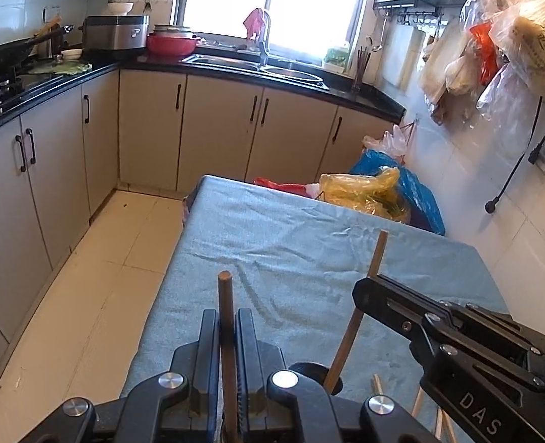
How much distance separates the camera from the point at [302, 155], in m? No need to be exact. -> 1.55 m
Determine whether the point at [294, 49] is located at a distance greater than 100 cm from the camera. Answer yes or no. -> yes
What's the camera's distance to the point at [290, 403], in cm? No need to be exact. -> 7 cm
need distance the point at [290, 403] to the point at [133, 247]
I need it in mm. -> 1436 mm
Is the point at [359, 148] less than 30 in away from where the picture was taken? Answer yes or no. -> no
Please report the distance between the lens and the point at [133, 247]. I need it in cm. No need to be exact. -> 134 cm
